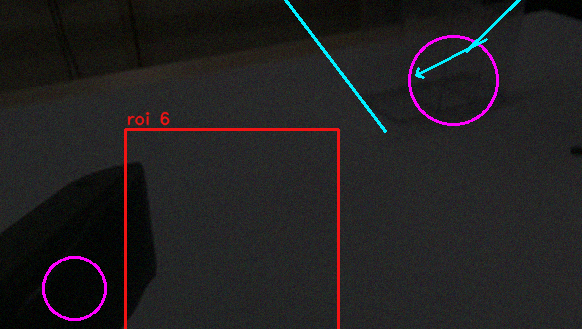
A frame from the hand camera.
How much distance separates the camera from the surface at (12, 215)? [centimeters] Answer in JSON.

{"value_cm": 30}

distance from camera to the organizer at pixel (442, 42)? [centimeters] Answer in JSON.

{"value_cm": 36}

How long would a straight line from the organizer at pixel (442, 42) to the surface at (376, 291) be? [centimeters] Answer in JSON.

{"value_cm": 21}

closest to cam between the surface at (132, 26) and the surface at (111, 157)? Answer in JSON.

{"value": "surface at (111, 157)"}

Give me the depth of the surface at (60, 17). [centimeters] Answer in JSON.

{"value_cm": 138}

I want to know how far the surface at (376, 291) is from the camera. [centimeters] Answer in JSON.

{"value_cm": 24}

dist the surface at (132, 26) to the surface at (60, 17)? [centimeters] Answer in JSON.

{"value_cm": 19}

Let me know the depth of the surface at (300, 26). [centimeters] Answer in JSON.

{"value_cm": 179}

